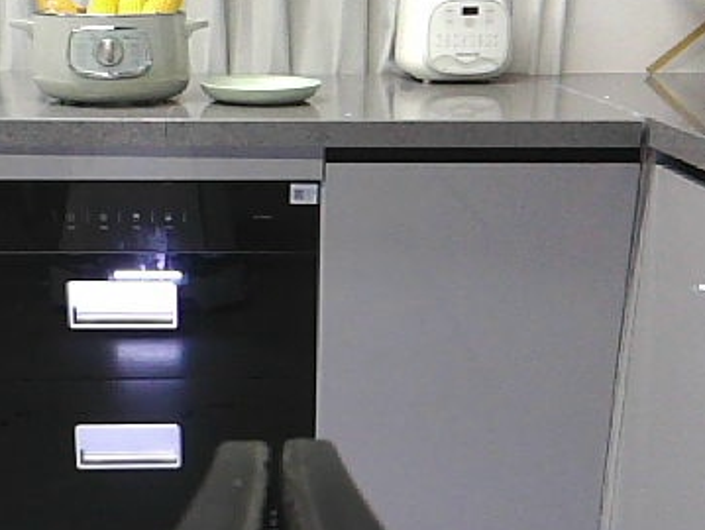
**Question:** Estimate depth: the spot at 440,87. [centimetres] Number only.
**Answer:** 174.9

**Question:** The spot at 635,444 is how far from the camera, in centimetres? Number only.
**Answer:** 147.5

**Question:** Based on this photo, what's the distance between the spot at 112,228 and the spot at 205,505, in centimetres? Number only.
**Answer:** 133.9

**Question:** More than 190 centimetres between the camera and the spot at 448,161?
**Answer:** Nope

